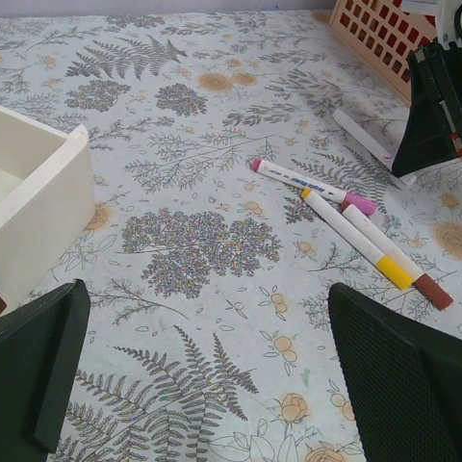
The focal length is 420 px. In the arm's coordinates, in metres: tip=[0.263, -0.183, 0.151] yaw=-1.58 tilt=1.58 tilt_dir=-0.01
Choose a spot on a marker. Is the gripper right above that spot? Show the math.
Marker: pixel (392, 271)
Where the gripper would land: (174, 411)
Error right in the picture ≈ 0.173 m
Error up in the picture ≈ 0.117 m
Picture right, in the arm's axes = (cos(yaw), sin(yaw)) = (cos(-1.58), sin(-1.58)) = (-0.009, -1.000)
Picture up, in the arm's axes = (-sin(yaw), cos(yaw)) = (1.000, -0.009)
Move = error right * picture right + error up * picture up = 0.173 * (-0.009, -1.000) + 0.117 * (1.000, -0.009) = (0.115, -0.174) m
New position = tip + move = (0.263, -0.183) + (0.115, -0.174) = (0.378, -0.357) m
Length of the move = sqrt(0.115^2 + (-0.174)^2) = 0.209 m
Lined up (within 0.02 m)? 0.209 >= 0.02, so no
